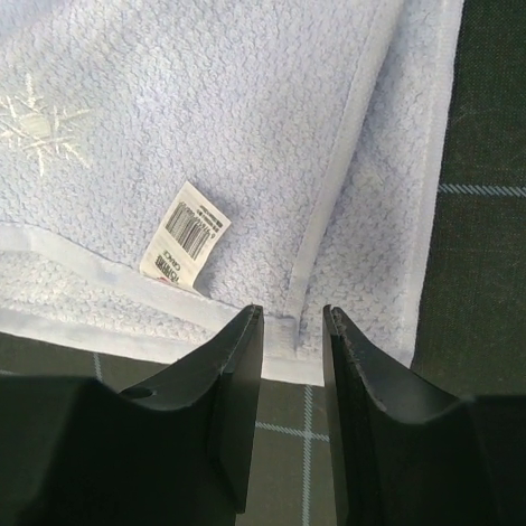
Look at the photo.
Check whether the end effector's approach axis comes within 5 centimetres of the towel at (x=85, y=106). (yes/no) no
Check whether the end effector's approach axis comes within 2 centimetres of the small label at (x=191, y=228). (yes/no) no
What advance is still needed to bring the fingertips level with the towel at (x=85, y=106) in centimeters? 7.0
